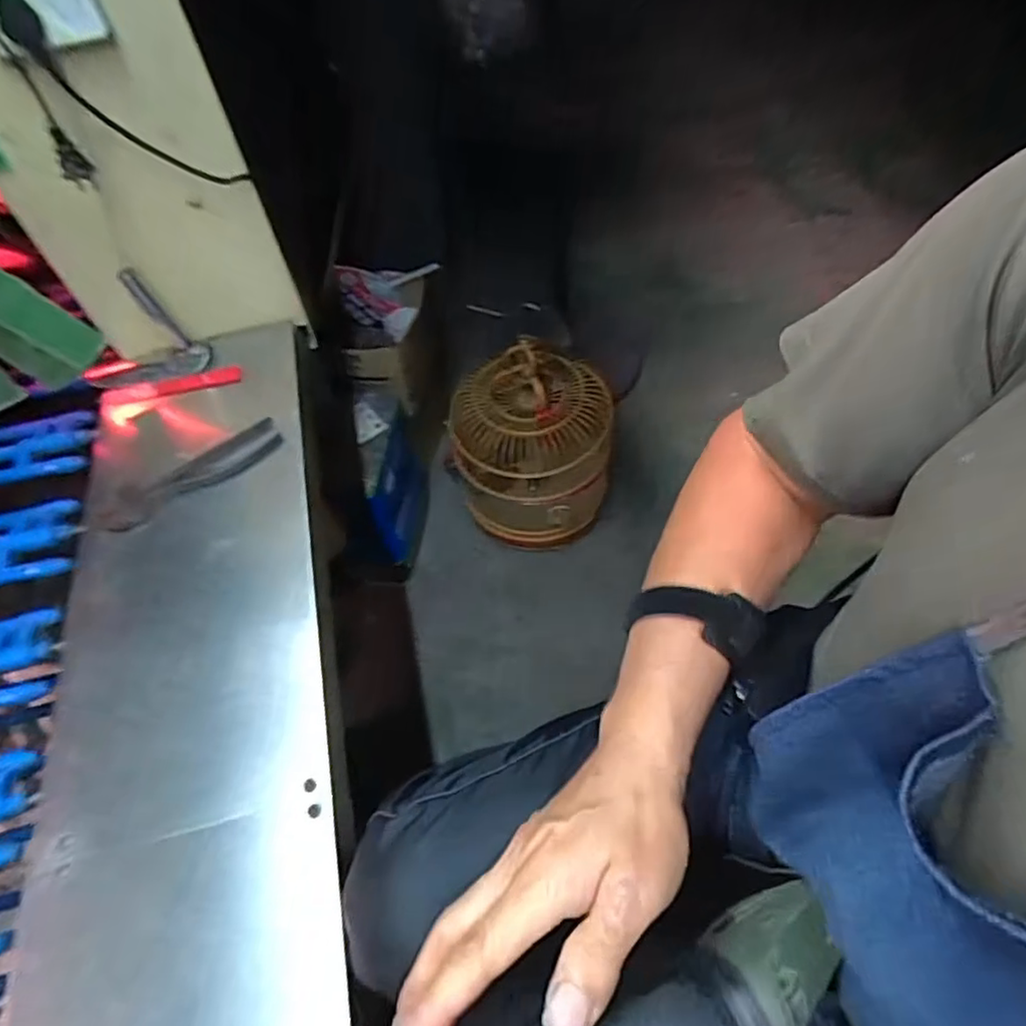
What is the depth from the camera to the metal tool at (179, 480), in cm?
68.0
